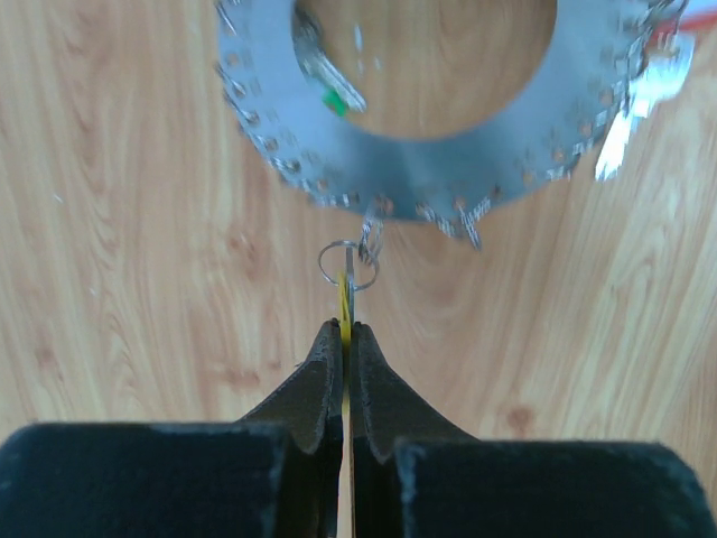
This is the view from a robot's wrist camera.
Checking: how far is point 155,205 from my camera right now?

277 mm.

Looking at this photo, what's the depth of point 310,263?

I'd say 256 mm.

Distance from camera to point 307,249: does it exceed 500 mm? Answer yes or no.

no

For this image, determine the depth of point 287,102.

Depth: 163 mm.

